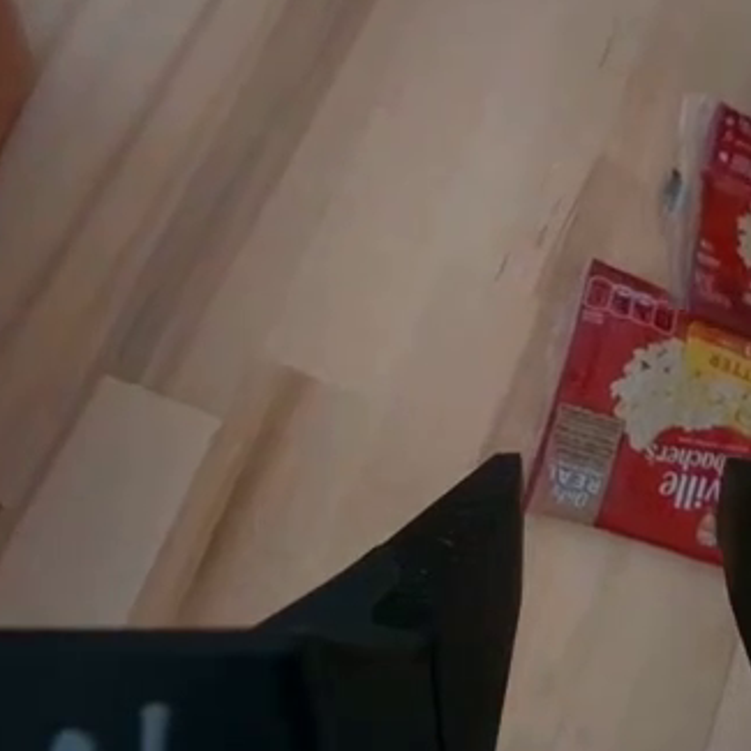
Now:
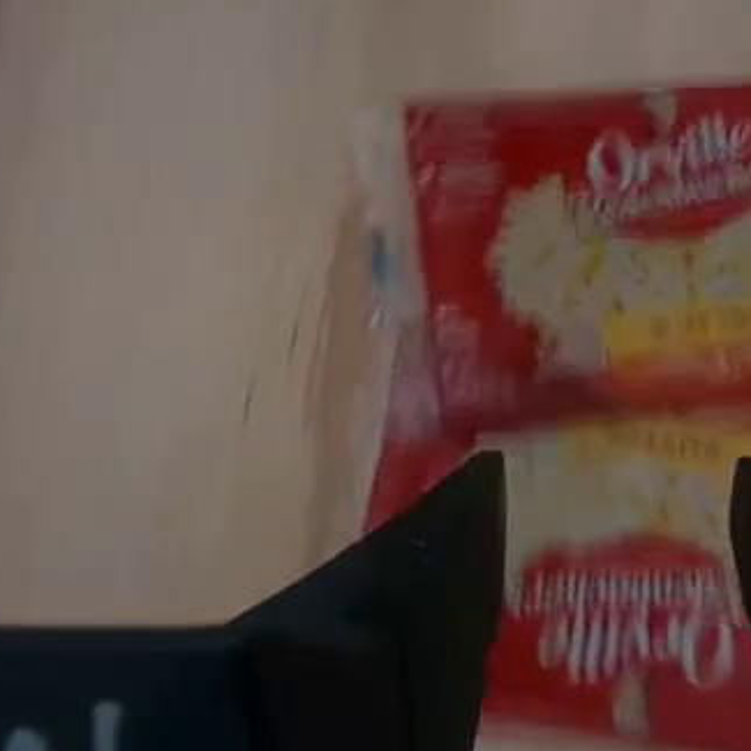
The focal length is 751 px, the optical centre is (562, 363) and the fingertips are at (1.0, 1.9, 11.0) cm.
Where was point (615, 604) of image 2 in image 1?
[705, 468]
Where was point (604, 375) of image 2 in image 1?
out of view
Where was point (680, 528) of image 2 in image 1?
[746, 428]
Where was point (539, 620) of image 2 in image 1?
[663, 465]
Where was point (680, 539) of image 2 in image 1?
[745, 435]
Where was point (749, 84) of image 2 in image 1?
out of view
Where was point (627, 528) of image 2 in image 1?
[716, 423]
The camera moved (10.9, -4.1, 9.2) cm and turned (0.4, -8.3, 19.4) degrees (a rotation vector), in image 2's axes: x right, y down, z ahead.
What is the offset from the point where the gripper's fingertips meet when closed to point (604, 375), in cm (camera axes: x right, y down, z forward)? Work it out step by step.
In image 1: out of view, so can't triangulate
Depth by eye ≈ 21.9 cm
Right of the camera = (x − centre x) × depth ÷ focal length = (604 − 562) × 21.9 ÷ 751 = 1.2 cm
Down from the camera = (y − centre y) × depth ÷ focal length = (375 − 363) × 21.9 ÷ 751 = 0.3 cm
From the fingertips = (right, down, depth) − fingertips = (1.2, 0.3, 21.9) − (1.0, 1.9, 11.0) = (0.2, -1.6, 10.9) cm
Between the fingers? no
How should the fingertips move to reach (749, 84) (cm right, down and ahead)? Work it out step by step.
In image 1: out of view, so can't triangulate
Depth by eye ≈ 24.4 cm
Right of the camera = (x − centre x) × depth ÷ focal length = (749 − 562) × 24.4 ÷ 751 = 6.1 cm
Down from the camera = (y − centre y) × depth ÷ focal length = (84 − 363) × 24.4 ÷ 751 = -9.1 cm
From the fingertips = (right, down, depth) − fingertips = (6.1, -9.1, 24.4) − (1.0, 1.9, 11.0) = (5.1, -11.0, 13.4) cm
Between the fingers? no
